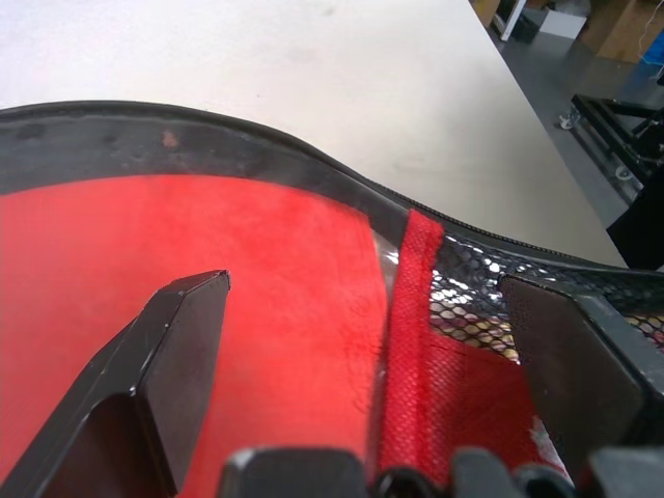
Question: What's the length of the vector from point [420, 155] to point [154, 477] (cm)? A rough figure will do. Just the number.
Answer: 19

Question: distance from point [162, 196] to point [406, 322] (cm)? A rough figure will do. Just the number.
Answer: 9

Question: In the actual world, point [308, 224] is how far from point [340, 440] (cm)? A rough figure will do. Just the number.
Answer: 7

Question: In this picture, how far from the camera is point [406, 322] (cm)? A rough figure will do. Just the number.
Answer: 12

